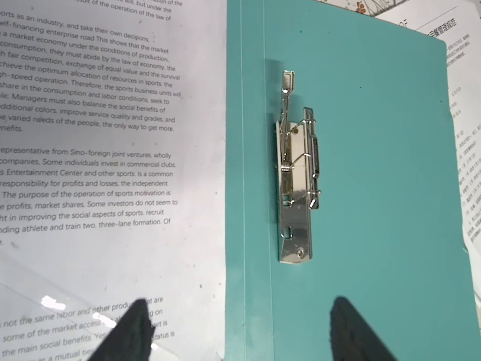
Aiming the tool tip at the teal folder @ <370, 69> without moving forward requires 13 cm to the right and 1 cm up.
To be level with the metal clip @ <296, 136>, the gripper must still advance 15 cm.
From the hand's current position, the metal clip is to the right.
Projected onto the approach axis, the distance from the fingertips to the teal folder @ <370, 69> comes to 23 cm.
